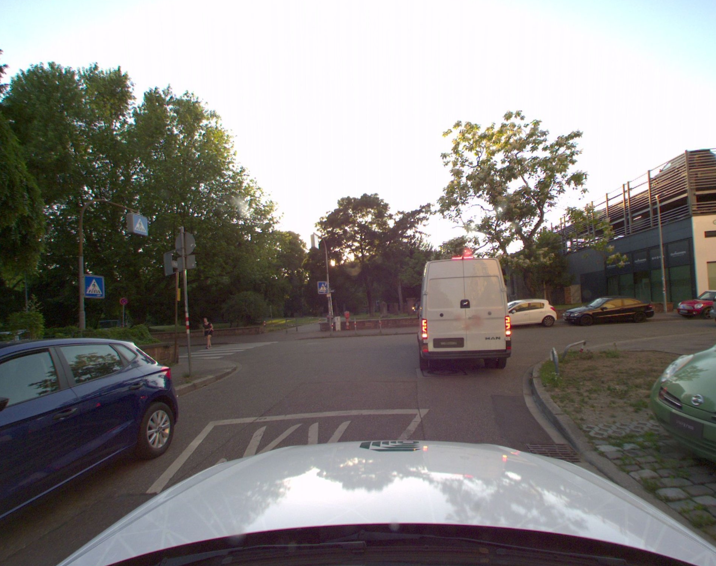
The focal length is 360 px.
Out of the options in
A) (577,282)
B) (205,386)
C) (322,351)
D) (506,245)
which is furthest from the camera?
(577,282)

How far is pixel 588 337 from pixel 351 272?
31.0 metres

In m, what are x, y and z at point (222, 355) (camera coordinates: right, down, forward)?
(-5.77, 3.11, 15.83)

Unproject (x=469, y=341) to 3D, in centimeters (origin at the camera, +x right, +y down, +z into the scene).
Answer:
(241, 122, 754)

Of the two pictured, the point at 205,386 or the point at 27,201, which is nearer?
the point at 27,201

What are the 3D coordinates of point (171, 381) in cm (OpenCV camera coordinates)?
(-227, 120, 456)

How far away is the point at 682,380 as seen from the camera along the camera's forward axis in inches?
120

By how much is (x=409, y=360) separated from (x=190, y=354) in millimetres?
5741

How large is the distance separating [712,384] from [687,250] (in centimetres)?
2551

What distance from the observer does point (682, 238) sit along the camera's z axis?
21.4m

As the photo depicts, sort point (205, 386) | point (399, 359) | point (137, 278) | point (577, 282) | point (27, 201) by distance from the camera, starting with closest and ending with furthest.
point (27, 201) < point (205, 386) < point (399, 359) < point (137, 278) < point (577, 282)

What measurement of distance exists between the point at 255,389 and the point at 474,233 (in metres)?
17.7

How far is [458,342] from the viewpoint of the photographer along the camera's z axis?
24.8ft

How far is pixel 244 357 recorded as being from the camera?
1453 cm

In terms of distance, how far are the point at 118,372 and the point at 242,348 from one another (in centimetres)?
1461

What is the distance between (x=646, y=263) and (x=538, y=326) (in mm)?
12774

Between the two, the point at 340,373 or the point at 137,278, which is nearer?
the point at 340,373

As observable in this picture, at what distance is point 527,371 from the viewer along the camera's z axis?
7.88 meters

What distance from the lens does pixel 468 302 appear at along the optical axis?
756cm

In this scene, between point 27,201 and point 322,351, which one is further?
point 322,351

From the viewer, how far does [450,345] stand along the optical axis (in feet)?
24.7

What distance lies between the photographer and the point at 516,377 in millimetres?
7280

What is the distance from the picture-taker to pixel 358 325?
2460 cm
